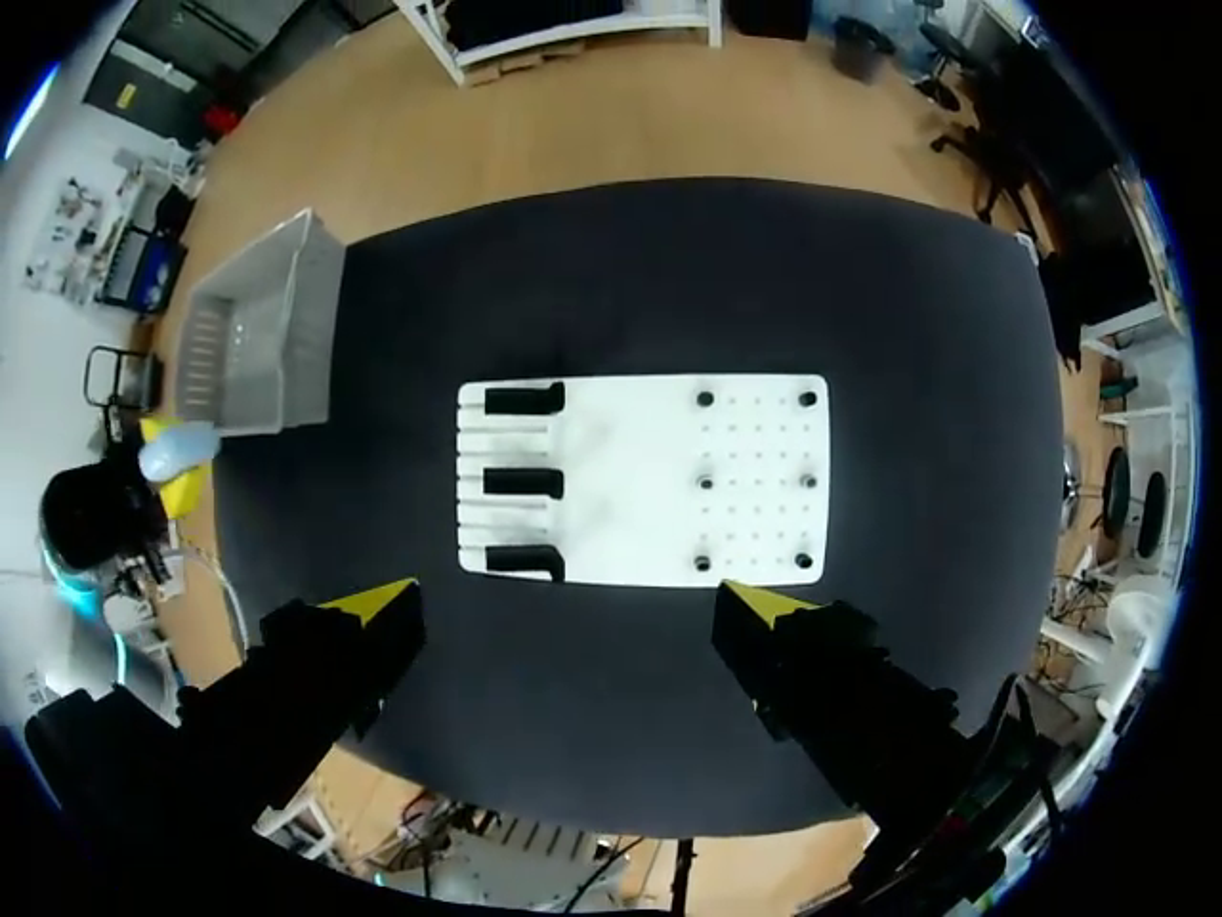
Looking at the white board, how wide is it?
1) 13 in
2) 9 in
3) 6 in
3

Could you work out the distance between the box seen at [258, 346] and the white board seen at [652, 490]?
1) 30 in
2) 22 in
2

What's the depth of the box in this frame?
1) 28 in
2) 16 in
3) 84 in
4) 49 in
2

